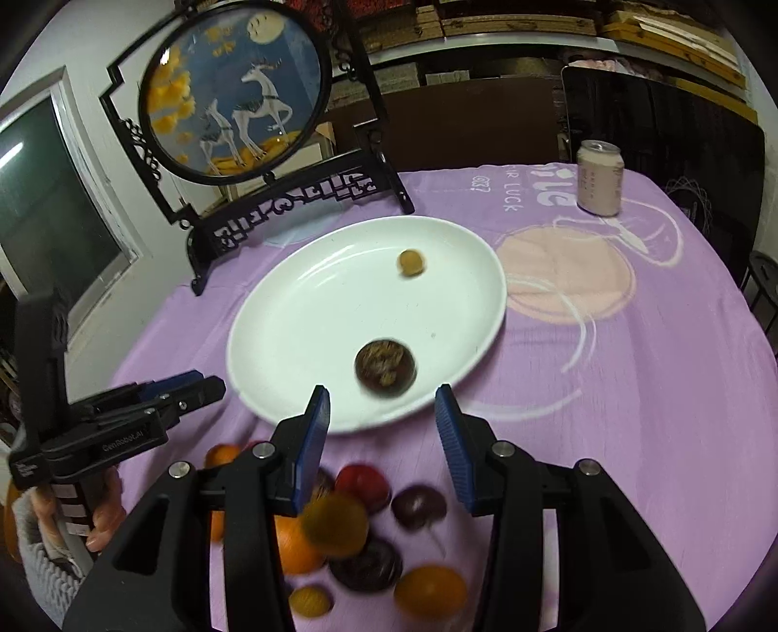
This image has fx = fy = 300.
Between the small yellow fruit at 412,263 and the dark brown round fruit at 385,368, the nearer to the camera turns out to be the dark brown round fruit.
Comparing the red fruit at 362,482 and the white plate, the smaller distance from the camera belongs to the red fruit.
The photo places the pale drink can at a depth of 261 millimetres.
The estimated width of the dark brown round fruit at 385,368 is 41 millimetres.
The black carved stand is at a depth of 297 millimetres.
